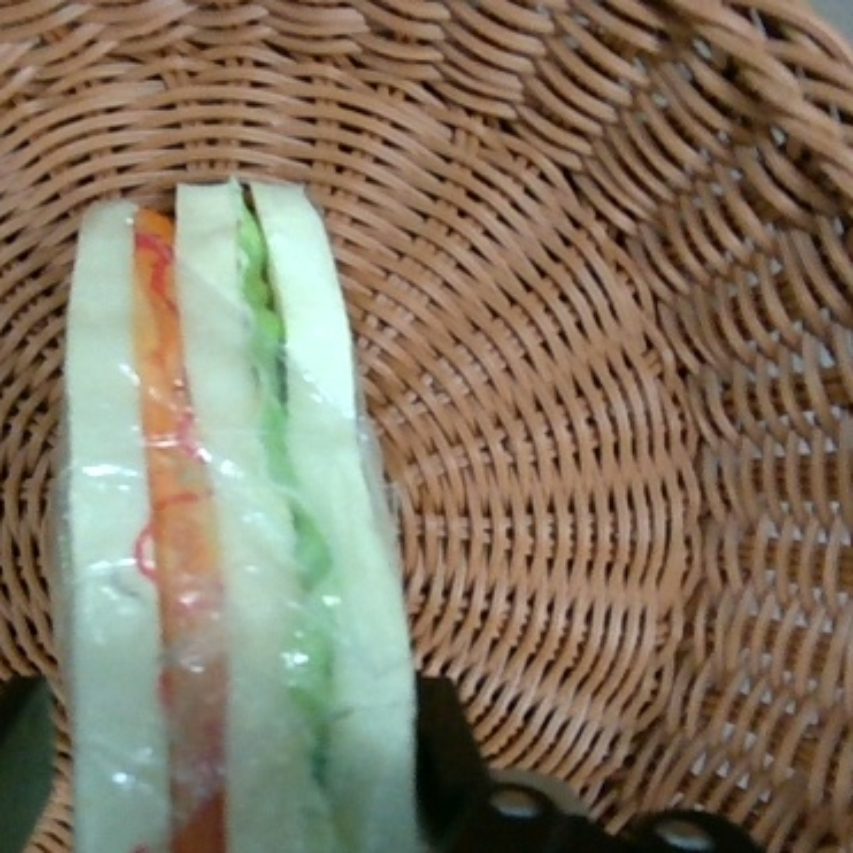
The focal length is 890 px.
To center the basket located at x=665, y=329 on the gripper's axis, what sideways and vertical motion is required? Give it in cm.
Move 9.5 centimeters right and 6.8 centimeters up.
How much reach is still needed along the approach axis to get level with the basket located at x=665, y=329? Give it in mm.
About 50 millimeters.
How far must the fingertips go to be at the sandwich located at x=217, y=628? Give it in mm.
Looks like 47 millimeters.
